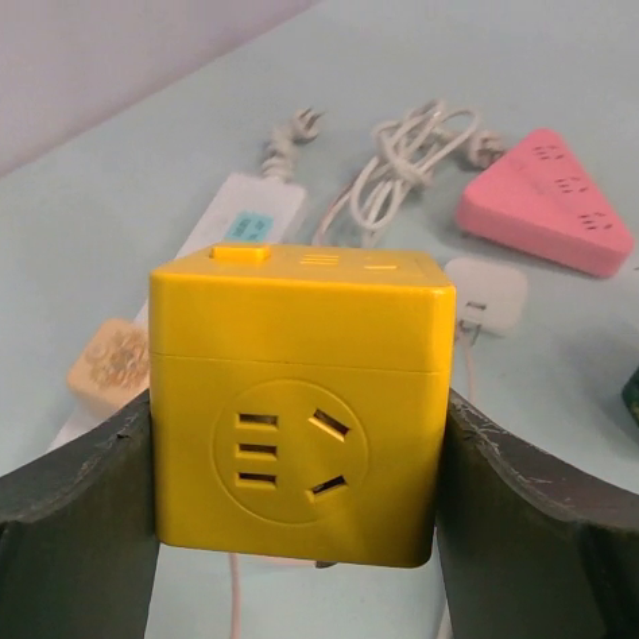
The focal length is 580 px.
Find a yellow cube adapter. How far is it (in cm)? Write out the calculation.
Location: (299, 333)
Opposite edges: (152, 395), (445, 411)
Span in the image = √((445 − 152)² + (411 − 395)²) = 293 px
Actual span ≈ 5.7 cm
Depth = focal length × actual span ÷ span in the image = 580 × 5.7 ÷ 293 = 11.3 cm
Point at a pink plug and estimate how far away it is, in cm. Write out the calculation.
Location: (534, 205)
Opposite edges: (495, 163), (582, 271)
Span in the image = √((582 − 495)² + (271 − 163)²) = 139 px
Actual span ≈ 11.3 cm
Depth = focal length × actual span ÷ span in the image = 580 × 11.3 ÷ 139 = 47.2 cm
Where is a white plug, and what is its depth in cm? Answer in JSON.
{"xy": [490, 283], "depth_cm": 45.1}
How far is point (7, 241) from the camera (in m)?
0.562
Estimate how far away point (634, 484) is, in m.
0.371
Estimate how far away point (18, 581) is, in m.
0.063
